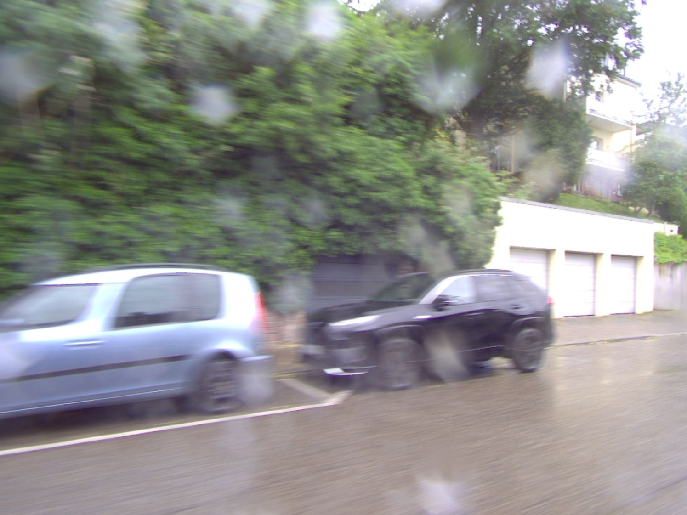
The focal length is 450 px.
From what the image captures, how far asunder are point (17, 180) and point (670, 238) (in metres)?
28.3

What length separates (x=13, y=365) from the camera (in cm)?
402

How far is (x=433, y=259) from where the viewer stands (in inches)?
480

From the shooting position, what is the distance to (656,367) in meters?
7.95

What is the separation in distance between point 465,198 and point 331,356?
24.1 ft

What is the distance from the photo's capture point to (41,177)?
24.4 ft

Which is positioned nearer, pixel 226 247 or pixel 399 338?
pixel 399 338

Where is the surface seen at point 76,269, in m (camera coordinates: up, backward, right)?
(-0.20, -7.98, -4.77)

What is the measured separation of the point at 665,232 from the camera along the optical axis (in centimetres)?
2876

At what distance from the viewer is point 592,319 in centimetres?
1597

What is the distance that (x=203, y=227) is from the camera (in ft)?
29.4

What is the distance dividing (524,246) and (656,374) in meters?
7.75

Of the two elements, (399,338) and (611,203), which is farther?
(611,203)

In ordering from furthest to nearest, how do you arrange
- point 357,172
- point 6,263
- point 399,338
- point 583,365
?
point 357,172
point 583,365
point 6,263
point 399,338

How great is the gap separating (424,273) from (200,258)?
634 centimetres

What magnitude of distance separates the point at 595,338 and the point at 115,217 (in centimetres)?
1168

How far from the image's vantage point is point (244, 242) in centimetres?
931

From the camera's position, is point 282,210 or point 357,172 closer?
point 282,210

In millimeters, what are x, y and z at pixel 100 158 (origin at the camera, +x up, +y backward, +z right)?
(1683, -7928, -4285)

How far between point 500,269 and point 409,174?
5.03m

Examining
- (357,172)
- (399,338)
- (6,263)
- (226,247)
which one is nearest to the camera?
(399,338)

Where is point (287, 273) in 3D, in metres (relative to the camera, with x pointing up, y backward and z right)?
(-0.33, -10.02, -1.26)

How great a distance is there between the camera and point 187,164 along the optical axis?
864 centimetres
